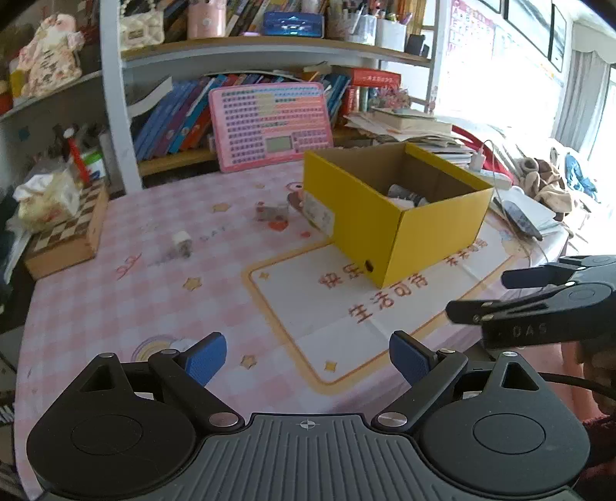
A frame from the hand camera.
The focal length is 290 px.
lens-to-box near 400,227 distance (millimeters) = 308
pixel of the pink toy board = 271,122
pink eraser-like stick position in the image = can't see any pink eraser-like stick
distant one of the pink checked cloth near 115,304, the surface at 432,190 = surface at 432,190
